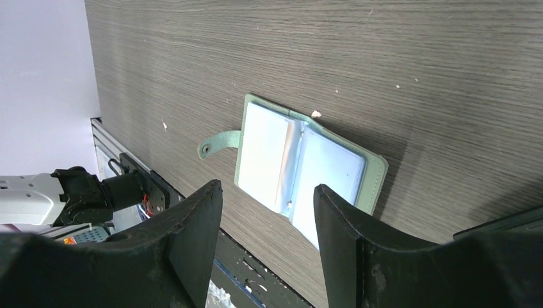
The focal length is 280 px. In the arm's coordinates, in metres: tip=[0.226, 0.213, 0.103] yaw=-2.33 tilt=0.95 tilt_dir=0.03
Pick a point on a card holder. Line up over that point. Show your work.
Card holder: at (294, 156)
Where the gripper would land: (339, 160)
Offset right in the picture ~ -0.050 m
Offset up in the picture ~ -0.010 m
Picture right, in the arm's axes = (cos(yaw), sin(yaw)) = (cos(-2.33), sin(-2.33)) = (-0.688, -0.725)
Picture up, in the arm's axes = (-sin(yaw), cos(yaw)) = (0.725, -0.688)
Move = offset right * picture right + offset up * picture up = -0.050 * (-0.688, -0.725) + (-0.010) * (0.725, -0.688) = (0.027, 0.043) m
Target = tip + move = (0.226, 0.213) + (0.027, 0.043) = (0.253, 0.256) m
Length of the move = sqrt(0.027**2 + 0.043**2) = 0.051 m
Lined up before moving (within 0.02 m)? 0.051 >= 0.02, so no
